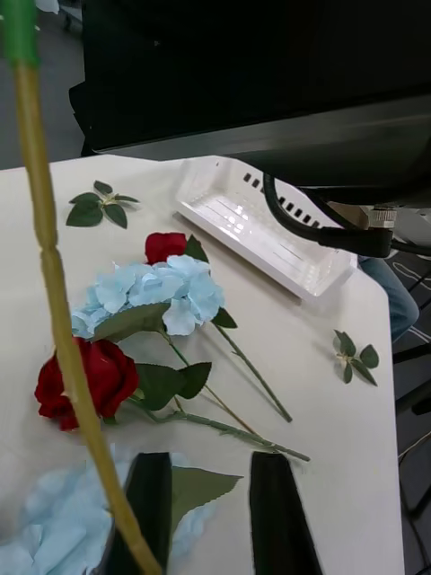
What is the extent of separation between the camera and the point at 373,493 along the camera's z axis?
43.2cm

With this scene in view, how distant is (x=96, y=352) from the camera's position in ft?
1.010

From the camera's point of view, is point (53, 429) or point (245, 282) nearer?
point (53, 429)

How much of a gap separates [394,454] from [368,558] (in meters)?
0.175

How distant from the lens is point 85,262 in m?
0.477

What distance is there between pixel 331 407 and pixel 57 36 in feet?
16.967

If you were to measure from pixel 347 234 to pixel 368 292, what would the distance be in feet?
2.713

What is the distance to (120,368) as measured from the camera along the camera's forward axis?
0.317 meters

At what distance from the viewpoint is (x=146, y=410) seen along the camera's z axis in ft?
1.182

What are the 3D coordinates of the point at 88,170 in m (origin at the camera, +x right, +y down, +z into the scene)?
(-0.234, -0.220, 0.655)

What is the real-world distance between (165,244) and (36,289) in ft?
0.585

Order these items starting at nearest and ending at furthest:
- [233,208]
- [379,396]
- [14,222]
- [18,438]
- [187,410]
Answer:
[18,438]
[187,410]
[14,222]
[379,396]
[233,208]

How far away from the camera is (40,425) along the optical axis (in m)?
0.306

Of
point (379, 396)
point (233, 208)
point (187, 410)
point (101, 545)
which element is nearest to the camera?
point (101, 545)

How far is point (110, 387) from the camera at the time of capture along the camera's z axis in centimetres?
30.4

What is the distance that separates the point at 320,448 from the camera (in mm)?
443

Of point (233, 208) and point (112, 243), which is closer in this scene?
point (112, 243)

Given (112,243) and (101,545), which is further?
(112,243)

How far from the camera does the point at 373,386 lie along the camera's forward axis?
0.602 meters

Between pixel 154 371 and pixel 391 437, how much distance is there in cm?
40.9

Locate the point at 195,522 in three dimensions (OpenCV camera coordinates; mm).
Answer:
(-15, 190, 283)

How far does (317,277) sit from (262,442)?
45.7 centimetres

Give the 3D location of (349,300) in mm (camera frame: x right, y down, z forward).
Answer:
(311, 29, 803)
